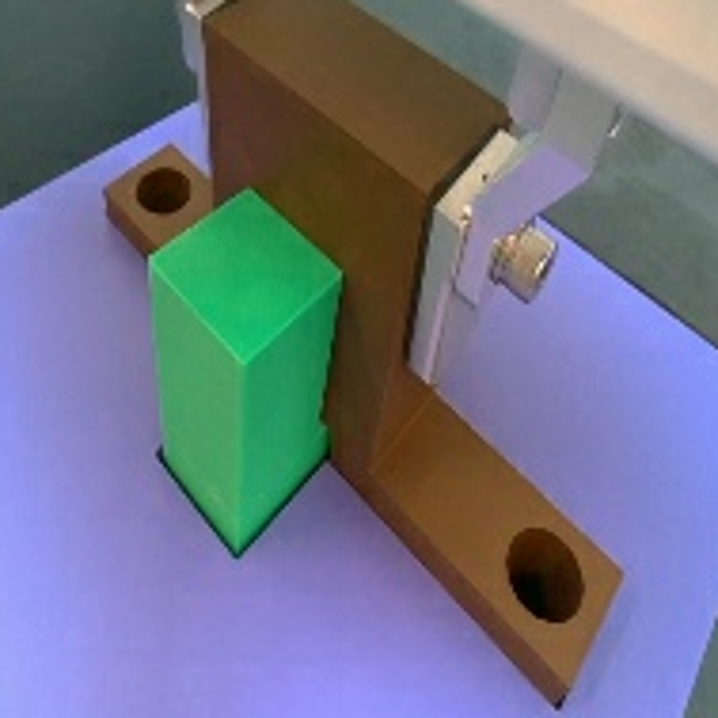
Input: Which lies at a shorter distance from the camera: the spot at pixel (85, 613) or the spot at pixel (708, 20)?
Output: the spot at pixel (708, 20)
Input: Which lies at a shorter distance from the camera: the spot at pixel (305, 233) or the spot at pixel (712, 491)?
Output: the spot at pixel (305, 233)
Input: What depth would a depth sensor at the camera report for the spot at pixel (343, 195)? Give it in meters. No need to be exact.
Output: ~0.12 m
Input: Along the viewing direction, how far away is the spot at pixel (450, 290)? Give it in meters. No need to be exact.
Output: ~0.12 m
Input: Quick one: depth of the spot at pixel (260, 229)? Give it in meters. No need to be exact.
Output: ~0.13 m
